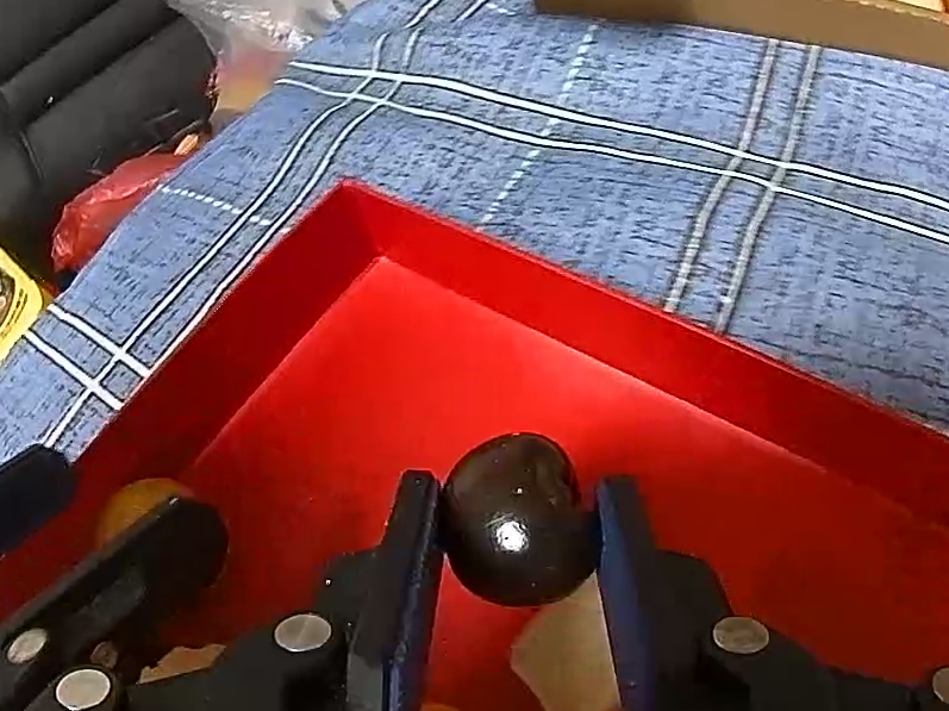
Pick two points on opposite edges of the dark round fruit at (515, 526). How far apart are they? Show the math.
Actual size ~ 2.8 cm
Edges: (481, 445), (547, 603)
Size in pixels = sqrt((547 - 481)**2 + (603 - 445)**2) = 171 px
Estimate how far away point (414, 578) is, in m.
0.091
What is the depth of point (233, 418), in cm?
20.6
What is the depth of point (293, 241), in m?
0.204
